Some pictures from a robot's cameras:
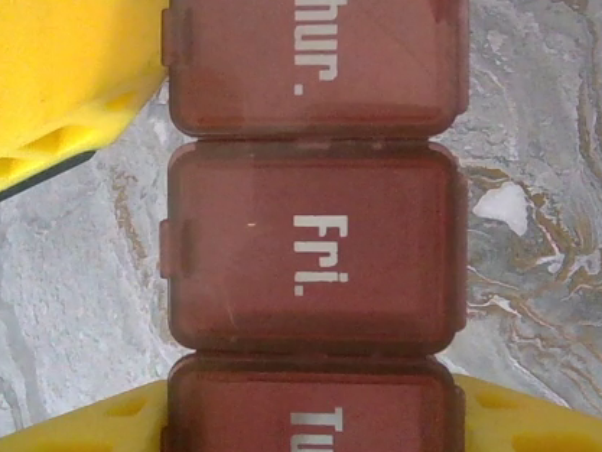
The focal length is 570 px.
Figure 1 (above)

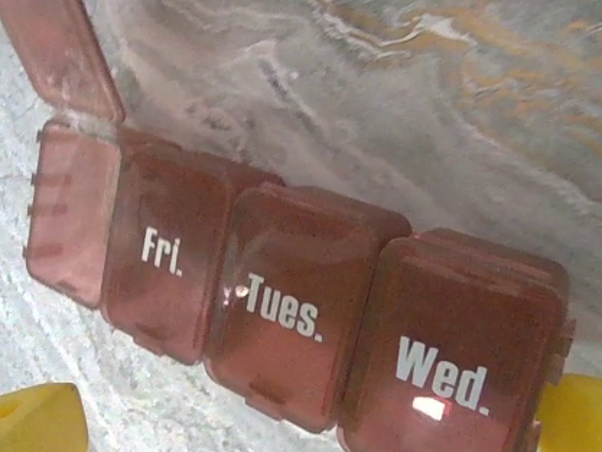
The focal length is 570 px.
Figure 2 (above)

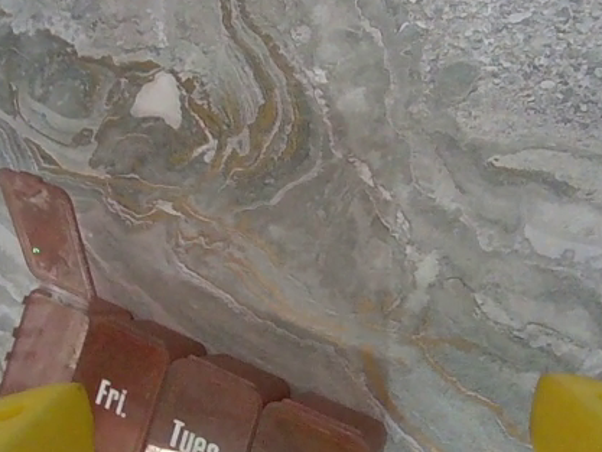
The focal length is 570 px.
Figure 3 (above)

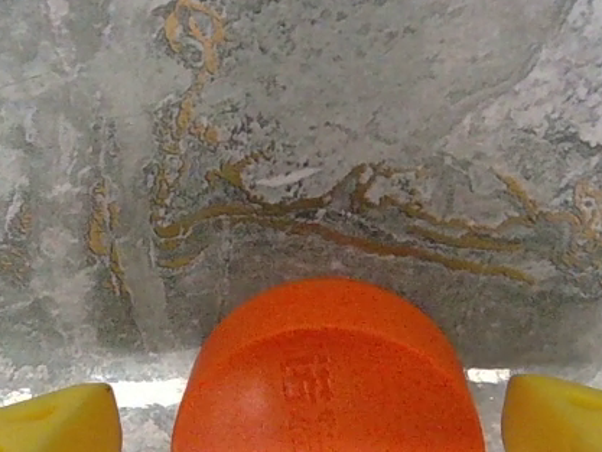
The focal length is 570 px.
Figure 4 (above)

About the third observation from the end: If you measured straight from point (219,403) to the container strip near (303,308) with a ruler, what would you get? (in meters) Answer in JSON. {"value_m": 0.05}
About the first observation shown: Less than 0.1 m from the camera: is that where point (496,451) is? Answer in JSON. {"value": true}
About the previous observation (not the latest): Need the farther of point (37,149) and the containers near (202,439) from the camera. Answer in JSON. {"value": "point (37,149)"}
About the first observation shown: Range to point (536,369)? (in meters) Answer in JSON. {"value_m": 0.19}
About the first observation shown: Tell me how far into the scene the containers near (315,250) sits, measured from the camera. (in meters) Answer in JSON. {"value_m": 0.07}
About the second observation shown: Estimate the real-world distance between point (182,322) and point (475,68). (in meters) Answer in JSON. {"value_m": 0.07}
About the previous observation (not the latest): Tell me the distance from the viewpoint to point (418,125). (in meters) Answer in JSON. {"value_m": 0.15}
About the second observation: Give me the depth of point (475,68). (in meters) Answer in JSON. {"value_m": 0.10}
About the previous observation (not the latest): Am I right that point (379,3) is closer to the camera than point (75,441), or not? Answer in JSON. {"value": false}
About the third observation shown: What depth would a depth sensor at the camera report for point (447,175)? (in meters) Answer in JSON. {"value_m": 0.15}
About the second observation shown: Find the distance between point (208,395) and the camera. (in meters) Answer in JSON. {"value_m": 0.14}
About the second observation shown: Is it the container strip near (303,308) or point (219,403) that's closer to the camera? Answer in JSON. {"value": "container strip near (303,308)"}
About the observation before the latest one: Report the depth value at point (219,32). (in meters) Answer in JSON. {"value_m": 0.18}
